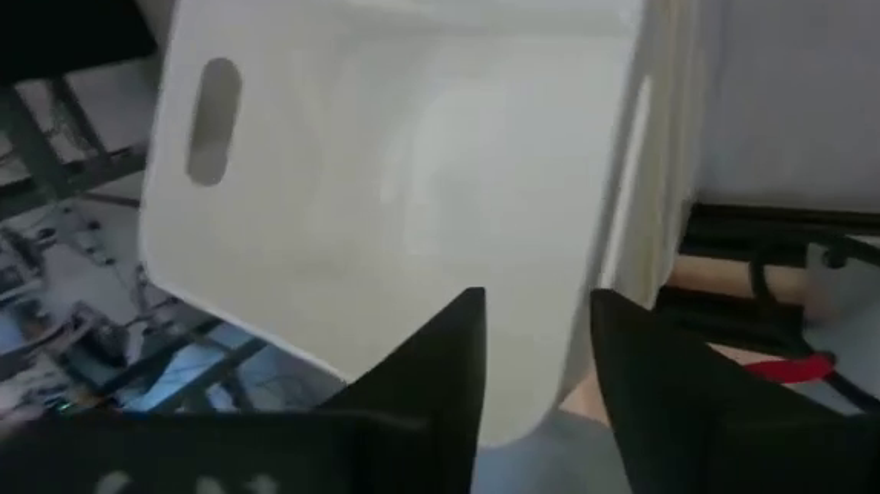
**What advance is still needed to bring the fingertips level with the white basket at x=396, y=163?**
19.1 cm

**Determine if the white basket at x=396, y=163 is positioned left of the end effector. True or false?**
true

